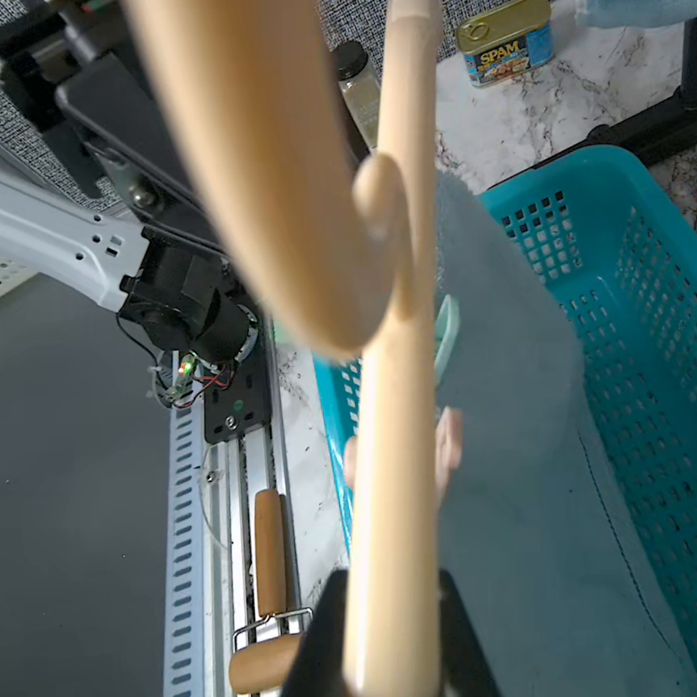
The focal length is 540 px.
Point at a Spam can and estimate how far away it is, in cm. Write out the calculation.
Location: (505, 39)
Edges: (464, 57), (550, 24)
Size in the image = √((550 - 464)² + (57 - 24)²) = 92 px
True size ≈ 9.4 cm
Depth = focal length · true size / size in the image = 540 · 9.4 / 92 = 55.2 cm
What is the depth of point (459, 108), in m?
0.624
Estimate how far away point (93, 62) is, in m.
0.153
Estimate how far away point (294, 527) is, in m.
0.462
